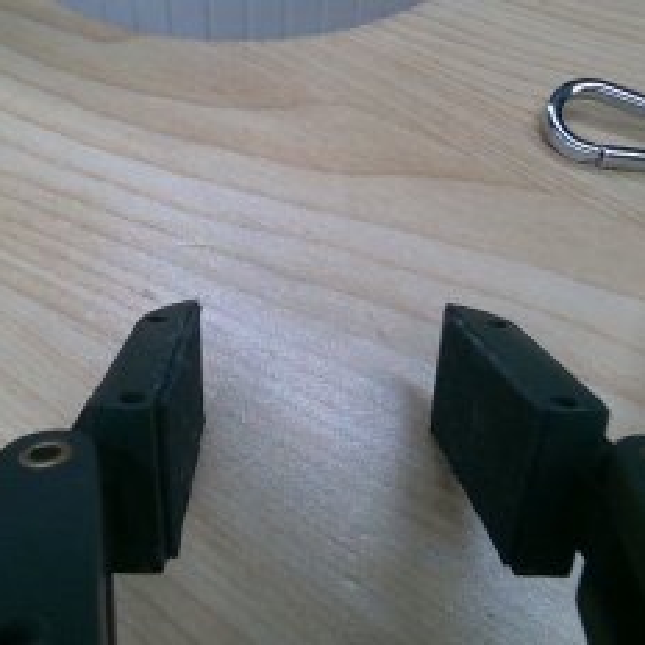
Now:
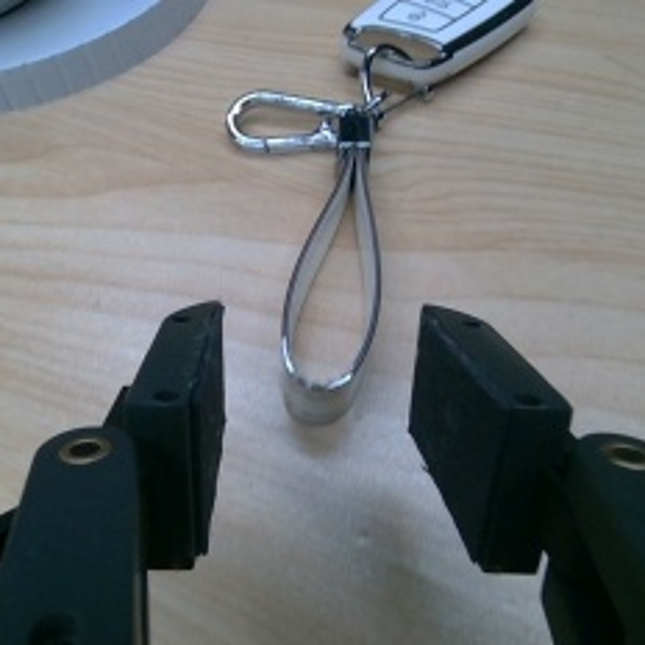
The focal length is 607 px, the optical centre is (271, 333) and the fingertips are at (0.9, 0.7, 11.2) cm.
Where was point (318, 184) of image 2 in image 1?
out of view
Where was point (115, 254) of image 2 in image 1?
[400, 265]
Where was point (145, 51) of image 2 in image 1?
out of view
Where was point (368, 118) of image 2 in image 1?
out of view
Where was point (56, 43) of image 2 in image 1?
out of view
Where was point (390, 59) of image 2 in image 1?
out of view
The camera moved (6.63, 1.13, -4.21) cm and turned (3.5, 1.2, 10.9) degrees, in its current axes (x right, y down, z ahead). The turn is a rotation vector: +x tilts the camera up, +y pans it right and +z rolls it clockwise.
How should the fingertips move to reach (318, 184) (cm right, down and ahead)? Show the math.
Match in image 1: out of view, so can't triangulate
Estimated depth ≈ 17.9 cm
Right of the camera = (x - centre x) * depth / focal length = (318 - 271) * 17.9 / 607 = 1.4 cm
Down from the camera = (y - centre y) * depth / focal length = (184 - 333) * 17.9 / 607 = -4.4 cm
From the fingertips = (right, down, depth) - fingertips = (1.4, -4.4, 17.9) - (0.9, 0.7, 11.2) = (0.5, -5.1, 6.7) cm
Between the fingers? no
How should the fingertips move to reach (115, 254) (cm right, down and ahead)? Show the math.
Match in image 1: (400, 265)
Lens distortion: small
Without the rotation = (400, 265) rotated by (-3.5, -1.2, -10.9) degrees = (375, 281)
Parallax in x = 375 - 115 = 260 px
Pixels from centre = 375 - 271 = 104 px
Depth = (focal length * move right - pixels from centre * move ahead) / parallax = (607 * 6.63 - 104 * (-4.21)) / 260 = (4024.41 - (-437.84)) / 260 = 4462.25 / 260 = 17.2 cm
Right of the camera = (x - centre x) * depth / focal length = (115 - 271) * 17.2 / 607 = -4.4 cm
Down from the camera = (y - centre y) * depth / focal length = (254 - 333) * 17.2 / 607 = -2.2 cm
From the fingertips = (right, down, depth) - fingertips = (-4.4, -2.2, 17.2) - (0.9, 0.7, 11.2) = (-5.3, -2.9, 6.0) cm
Between the fingers? no
